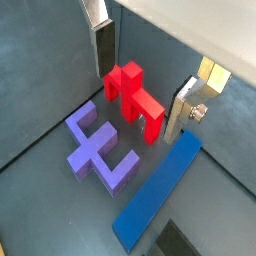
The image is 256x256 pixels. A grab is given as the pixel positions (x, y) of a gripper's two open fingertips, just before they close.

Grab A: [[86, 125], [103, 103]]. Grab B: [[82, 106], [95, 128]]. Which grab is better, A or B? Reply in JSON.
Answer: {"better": "B", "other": "finger_hits_object"}

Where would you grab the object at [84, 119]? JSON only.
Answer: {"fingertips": [[95, 182], [123, 139]]}

